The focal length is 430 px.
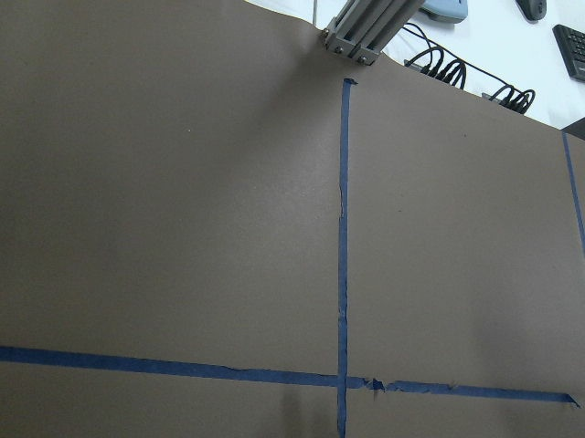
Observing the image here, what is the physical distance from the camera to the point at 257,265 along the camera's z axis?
392 millimetres

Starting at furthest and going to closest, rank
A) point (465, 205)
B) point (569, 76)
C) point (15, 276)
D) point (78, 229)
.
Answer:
point (569, 76), point (465, 205), point (78, 229), point (15, 276)

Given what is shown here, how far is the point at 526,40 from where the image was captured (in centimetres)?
92.1

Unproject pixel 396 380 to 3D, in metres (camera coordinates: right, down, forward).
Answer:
(0.100, 0.155, 0.412)

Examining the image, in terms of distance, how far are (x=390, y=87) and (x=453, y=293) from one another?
267 mm

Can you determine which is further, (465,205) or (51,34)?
(465,205)

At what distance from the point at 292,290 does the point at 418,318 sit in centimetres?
14.5

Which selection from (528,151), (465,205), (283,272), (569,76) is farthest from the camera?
(569,76)

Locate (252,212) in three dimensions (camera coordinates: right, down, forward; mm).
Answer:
(-38, -9, 406)

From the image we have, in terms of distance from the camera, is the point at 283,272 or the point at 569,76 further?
the point at 569,76

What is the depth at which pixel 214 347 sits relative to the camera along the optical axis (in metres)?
0.352

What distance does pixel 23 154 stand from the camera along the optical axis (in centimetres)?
33.9

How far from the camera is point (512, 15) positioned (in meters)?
0.933

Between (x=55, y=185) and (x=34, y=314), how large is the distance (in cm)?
10.2

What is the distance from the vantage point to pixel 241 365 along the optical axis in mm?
357

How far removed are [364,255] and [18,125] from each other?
334 millimetres

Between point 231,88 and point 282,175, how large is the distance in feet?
0.350

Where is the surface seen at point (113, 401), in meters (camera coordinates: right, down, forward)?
(-0.131, 0.132, 0.310)

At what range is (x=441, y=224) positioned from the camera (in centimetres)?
50.3

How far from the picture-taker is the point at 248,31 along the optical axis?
0.474 metres

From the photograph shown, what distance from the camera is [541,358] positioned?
0.502 metres

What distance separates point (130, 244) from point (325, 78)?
0.969 feet

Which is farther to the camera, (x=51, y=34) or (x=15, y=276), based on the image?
(x=51, y=34)
